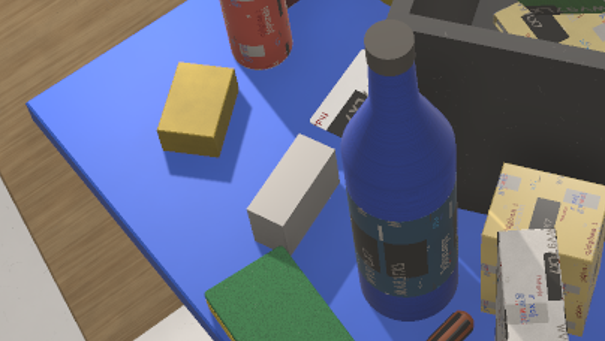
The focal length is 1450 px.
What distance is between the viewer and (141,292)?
205.2 centimetres

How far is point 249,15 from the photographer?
3.822 feet

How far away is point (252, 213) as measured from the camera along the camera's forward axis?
3.619 feet

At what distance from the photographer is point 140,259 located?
199.0 cm

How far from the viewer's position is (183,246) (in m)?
1.15

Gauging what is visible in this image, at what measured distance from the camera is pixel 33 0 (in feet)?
4.97
